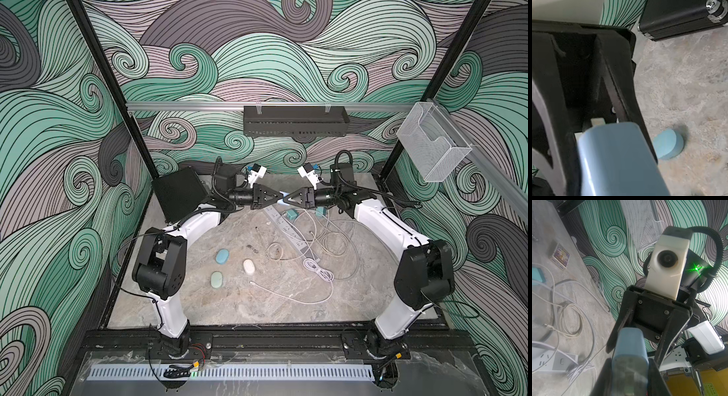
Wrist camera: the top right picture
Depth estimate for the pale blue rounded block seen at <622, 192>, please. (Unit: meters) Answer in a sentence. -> Its depth is about 0.081 m.
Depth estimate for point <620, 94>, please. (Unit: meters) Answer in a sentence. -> Its depth is about 0.124 m.
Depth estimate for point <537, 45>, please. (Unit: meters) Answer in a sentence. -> Its depth is about 0.117 m.
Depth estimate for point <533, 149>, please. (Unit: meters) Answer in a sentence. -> Its depth is about 0.119 m.
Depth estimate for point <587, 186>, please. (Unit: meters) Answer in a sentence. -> Its depth is about 0.086 m.
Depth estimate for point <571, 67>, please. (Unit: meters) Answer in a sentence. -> Its depth is about 0.150 m.
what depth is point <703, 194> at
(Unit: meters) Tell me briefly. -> Estimated at 0.375 m.
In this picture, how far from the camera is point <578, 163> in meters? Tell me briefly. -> Maybe 0.092 m.
